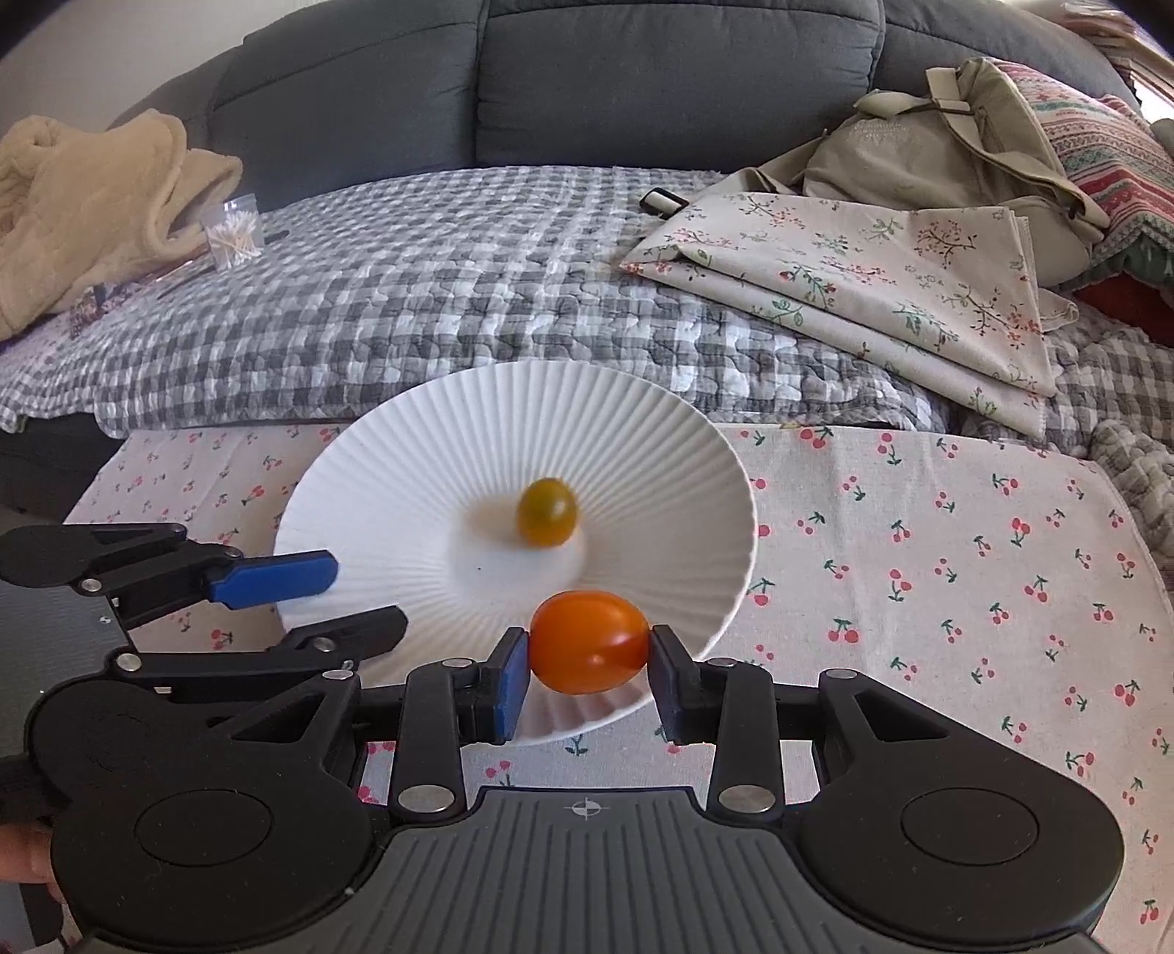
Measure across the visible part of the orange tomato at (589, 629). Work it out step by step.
True span ≈ 2.7 cm
Endpoints: (589, 591), (589, 693)
Span in pixels = 693 - 591 = 102 px
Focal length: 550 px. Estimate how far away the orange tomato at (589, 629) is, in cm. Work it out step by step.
Depth = focal length · true span / span in pixels = 550 · 2.7 / 102 = 14.6 cm
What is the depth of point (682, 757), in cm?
19.2
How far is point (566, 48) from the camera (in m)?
0.571
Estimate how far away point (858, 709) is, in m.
0.073
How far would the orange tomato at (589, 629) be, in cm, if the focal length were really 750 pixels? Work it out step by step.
Depth = focal length · true span / span in pixels = 750 · 2.7 / 102 = 19.9 cm
